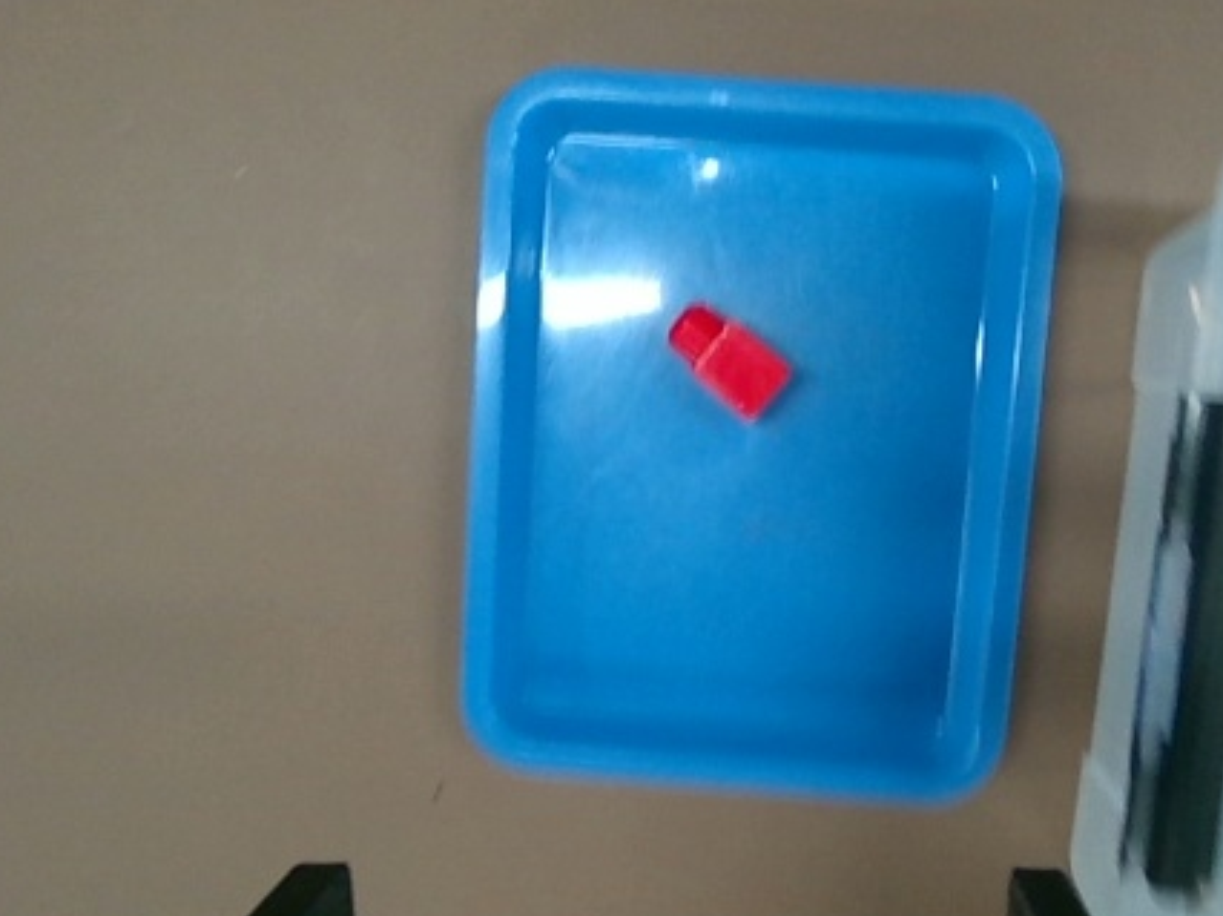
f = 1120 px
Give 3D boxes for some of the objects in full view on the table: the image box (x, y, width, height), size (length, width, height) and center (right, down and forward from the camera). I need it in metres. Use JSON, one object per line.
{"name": "blue plastic tray", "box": [462, 72, 600, 729], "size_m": [0.330, 0.265, 0.032], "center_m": [0.068, -0.005, 0.533]}

